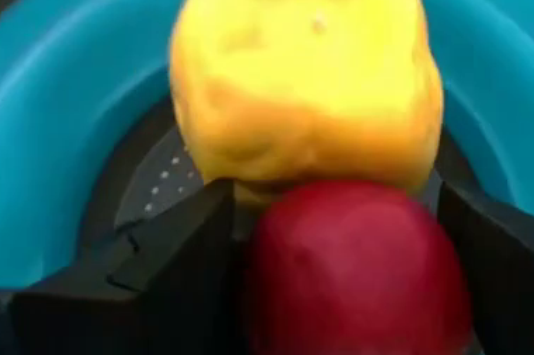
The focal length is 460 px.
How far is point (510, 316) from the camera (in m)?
0.08
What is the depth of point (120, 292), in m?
0.06
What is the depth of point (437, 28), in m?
0.14
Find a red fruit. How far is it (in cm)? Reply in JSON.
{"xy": [357, 275], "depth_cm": 8.1}
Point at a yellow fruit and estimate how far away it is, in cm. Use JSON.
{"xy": [308, 61], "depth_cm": 9.7}
